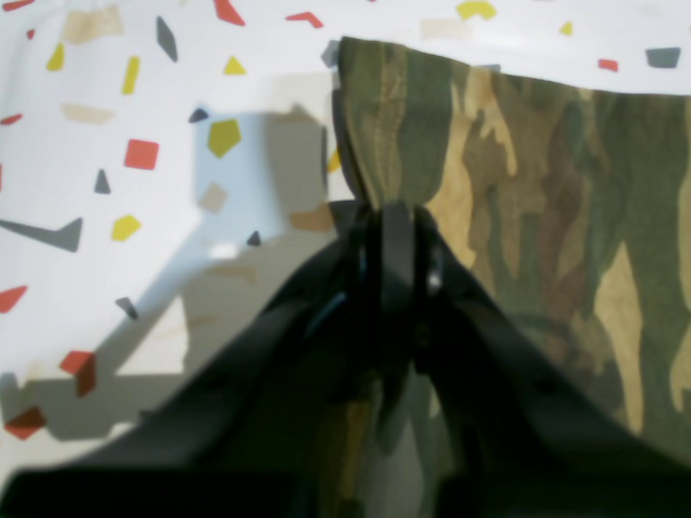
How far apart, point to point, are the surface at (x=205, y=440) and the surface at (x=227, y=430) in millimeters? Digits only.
3

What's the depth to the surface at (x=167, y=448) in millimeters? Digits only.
55

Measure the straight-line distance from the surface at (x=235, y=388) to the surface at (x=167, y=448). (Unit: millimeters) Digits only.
12

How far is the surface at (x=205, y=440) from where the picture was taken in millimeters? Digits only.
56

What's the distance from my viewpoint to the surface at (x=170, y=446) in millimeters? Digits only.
56

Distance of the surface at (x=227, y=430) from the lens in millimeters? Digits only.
57

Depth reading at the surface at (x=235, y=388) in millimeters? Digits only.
64

